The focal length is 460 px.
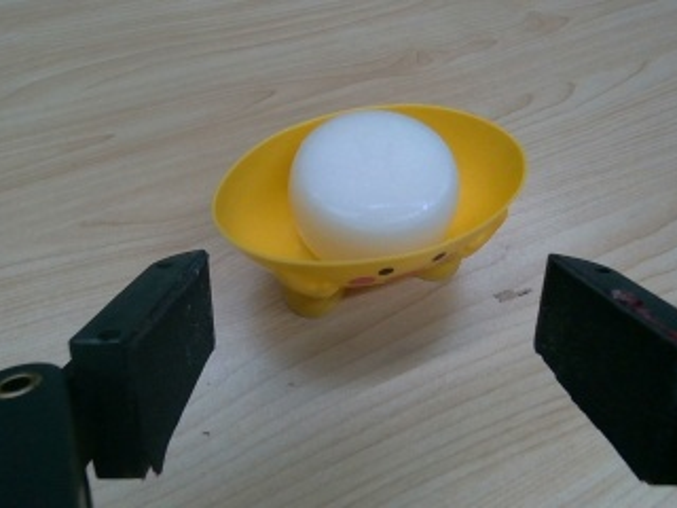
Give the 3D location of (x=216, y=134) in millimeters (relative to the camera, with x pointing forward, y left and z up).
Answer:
(264, 70, 69)

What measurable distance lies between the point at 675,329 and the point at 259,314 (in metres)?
0.164

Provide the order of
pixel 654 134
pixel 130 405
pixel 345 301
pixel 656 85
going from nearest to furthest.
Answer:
pixel 130 405 < pixel 345 301 < pixel 654 134 < pixel 656 85

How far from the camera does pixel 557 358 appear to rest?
0.092 m

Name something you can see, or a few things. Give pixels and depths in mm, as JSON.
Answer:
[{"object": "yellow bowl", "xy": [246, 208], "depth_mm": 187}, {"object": "white puck", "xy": [373, 180], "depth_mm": 168}]

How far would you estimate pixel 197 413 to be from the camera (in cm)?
18.4

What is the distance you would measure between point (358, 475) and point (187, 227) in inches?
5.50

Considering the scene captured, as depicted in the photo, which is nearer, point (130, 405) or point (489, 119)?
point (130, 405)

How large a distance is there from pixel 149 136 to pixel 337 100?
0.114 m

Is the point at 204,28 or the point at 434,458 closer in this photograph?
the point at 434,458

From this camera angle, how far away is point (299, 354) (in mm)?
198

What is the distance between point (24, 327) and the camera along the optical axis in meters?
0.198

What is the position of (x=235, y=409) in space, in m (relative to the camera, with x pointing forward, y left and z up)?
(0.185, 0.042, -0.063)

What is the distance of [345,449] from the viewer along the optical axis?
0.180m

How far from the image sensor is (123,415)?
0.066m

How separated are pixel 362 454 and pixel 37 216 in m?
0.195

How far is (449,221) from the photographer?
173 mm

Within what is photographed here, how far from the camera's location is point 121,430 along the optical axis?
0.066 m
